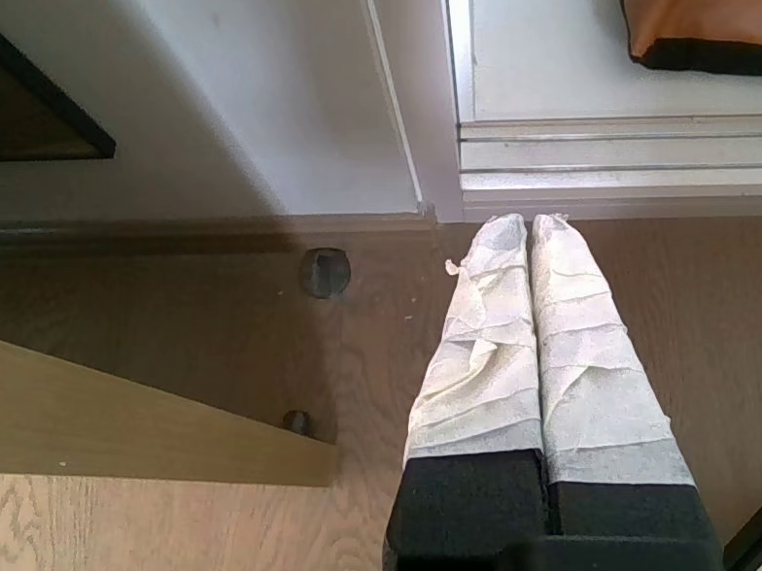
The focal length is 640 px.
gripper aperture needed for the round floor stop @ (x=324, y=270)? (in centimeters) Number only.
6.2
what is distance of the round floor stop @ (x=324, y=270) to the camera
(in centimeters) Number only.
77.0
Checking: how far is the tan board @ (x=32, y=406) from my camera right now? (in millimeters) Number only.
236
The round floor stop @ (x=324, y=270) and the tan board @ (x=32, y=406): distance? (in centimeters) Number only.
53.7
